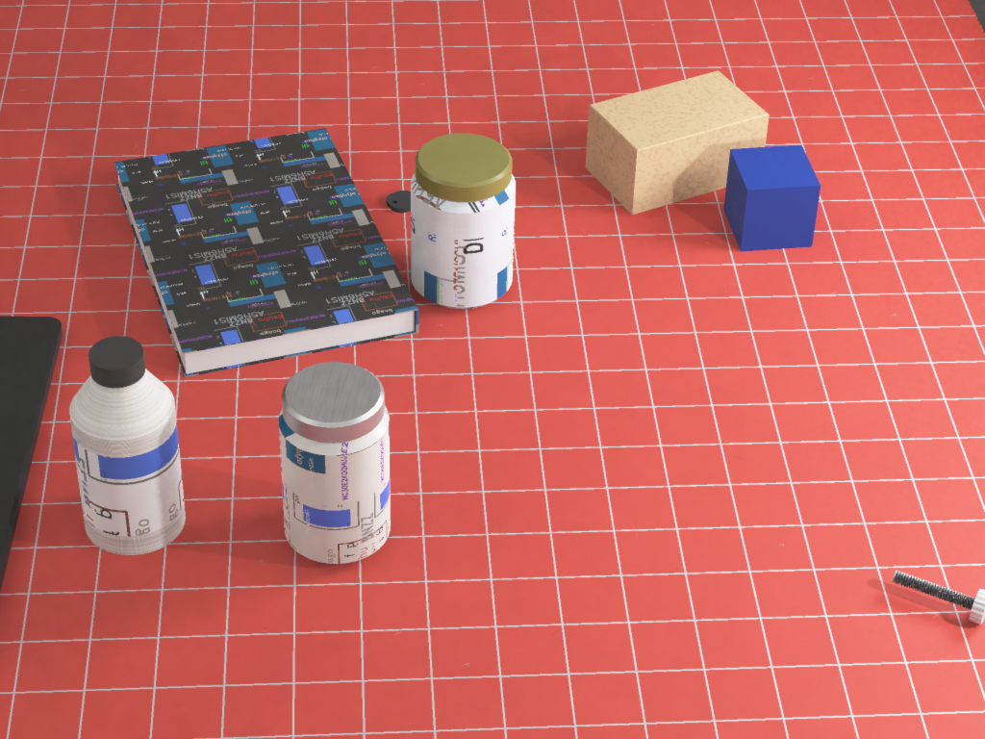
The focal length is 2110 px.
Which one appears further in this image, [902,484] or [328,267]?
[328,267]

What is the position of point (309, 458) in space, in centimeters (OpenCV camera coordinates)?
(-10.1, 4.9, 116.2)

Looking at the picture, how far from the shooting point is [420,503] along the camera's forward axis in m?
1.259

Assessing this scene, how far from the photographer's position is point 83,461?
3.890ft

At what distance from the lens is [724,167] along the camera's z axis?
1515 millimetres

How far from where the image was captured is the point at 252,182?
148.4cm

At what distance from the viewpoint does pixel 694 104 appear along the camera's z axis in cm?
151.2

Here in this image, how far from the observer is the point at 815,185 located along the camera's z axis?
144.1 centimetres

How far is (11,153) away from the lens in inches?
60.73

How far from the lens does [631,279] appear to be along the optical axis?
4.720 ft

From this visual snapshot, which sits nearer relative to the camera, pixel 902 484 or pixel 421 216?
pixel 902 484

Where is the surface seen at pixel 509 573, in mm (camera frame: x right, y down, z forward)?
(10, 117, 1215)

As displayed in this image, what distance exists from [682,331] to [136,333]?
0.359m

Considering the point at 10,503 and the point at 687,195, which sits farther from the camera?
the point at 687,195

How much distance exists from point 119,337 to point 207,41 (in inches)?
21.87

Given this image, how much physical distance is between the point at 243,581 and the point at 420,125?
49.5cm

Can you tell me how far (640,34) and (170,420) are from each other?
0.667 m

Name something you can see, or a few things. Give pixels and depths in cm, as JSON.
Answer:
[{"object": "cube", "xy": [771, 197], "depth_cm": 144.1}, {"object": "bottle", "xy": [127, 452], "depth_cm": 117.0}]
